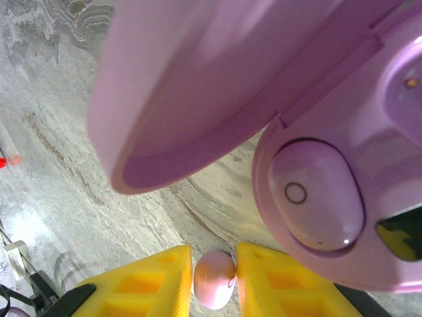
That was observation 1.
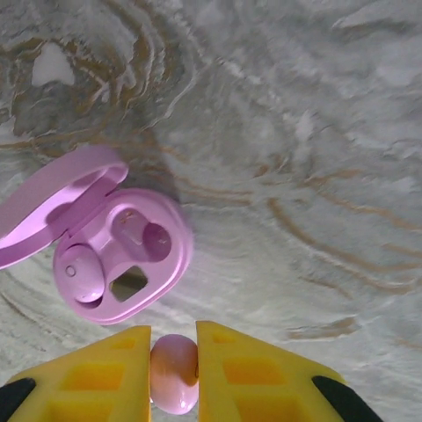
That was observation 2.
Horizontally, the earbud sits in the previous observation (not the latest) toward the right.
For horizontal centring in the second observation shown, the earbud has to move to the right.
